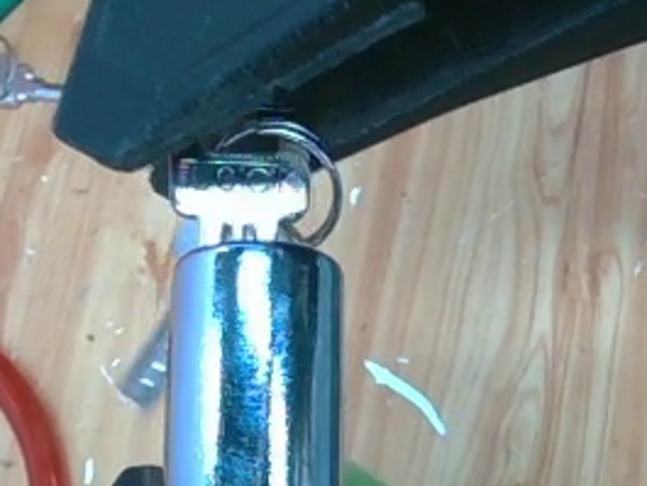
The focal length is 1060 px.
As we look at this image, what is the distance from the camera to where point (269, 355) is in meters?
0.117

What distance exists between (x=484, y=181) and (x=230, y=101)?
0.751 ft

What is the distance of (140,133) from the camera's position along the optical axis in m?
0.126

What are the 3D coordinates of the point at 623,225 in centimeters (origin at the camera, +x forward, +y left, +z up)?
(32.5, -9.0, 0.4)

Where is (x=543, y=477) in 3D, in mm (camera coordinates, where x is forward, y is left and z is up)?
(298, -62, -67)

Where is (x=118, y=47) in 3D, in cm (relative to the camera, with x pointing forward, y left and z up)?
(12.9, 2.5, 2.3)

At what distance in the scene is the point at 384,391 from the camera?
0.321 m

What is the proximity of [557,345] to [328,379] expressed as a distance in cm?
20.6

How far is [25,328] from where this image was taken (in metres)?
0.366

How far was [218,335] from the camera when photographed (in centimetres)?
11.8

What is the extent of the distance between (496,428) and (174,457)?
20.4cm

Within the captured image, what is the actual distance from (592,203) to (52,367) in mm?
185

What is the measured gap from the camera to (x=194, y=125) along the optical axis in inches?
4.93

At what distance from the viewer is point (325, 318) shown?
0.398 feet

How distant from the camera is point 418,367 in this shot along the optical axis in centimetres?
32.2

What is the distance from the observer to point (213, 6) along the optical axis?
0.400 ft
